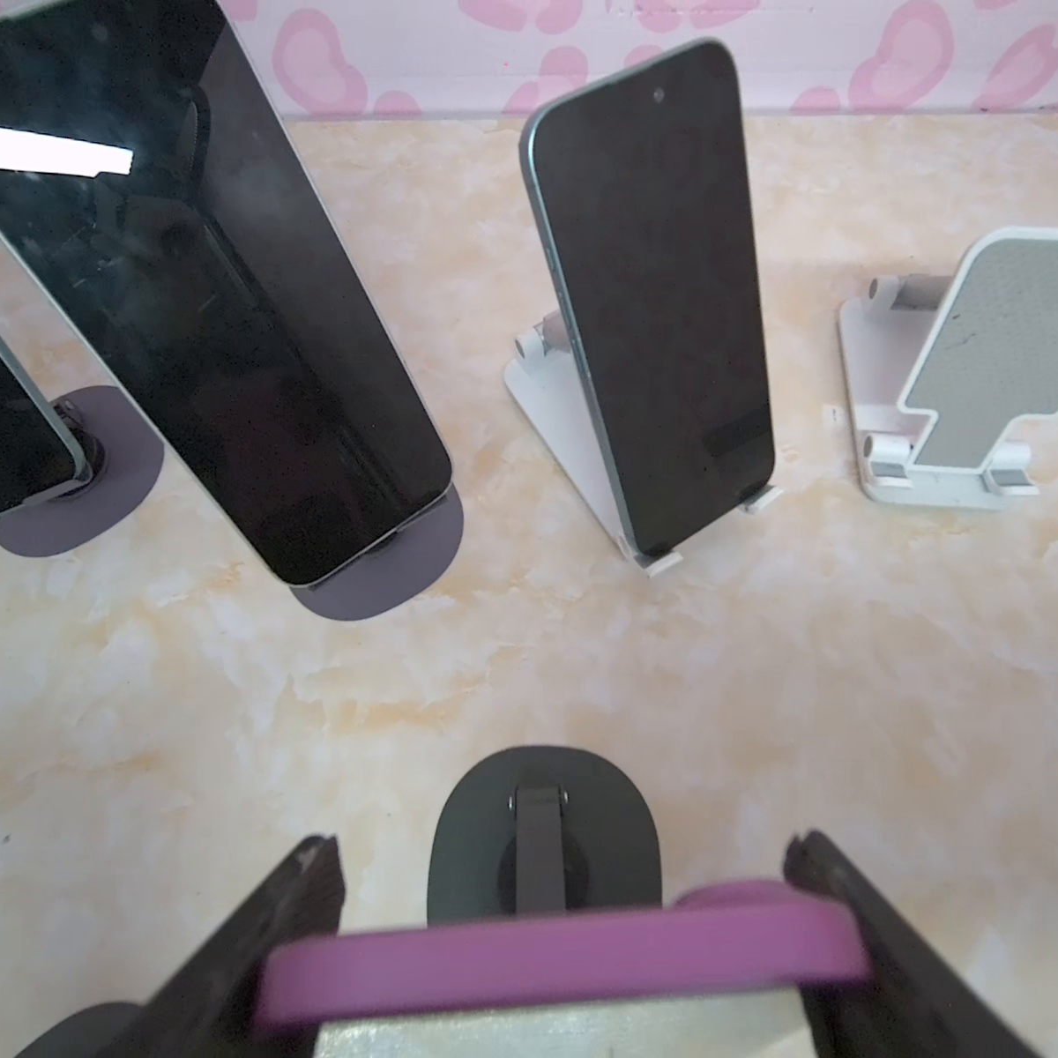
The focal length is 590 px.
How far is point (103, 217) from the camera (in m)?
0.144
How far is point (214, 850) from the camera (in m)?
0.217
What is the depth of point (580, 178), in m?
0.165
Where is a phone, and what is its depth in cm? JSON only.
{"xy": [636, 174], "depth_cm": 17.1}
